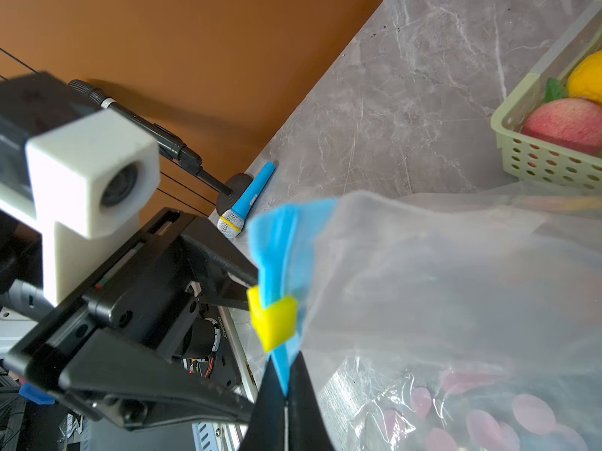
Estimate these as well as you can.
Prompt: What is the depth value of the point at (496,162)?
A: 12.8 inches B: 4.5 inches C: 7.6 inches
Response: A

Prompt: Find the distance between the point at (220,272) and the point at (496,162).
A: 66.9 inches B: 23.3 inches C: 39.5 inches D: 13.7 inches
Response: D

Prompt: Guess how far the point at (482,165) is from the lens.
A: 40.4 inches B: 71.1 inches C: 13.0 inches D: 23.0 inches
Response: C

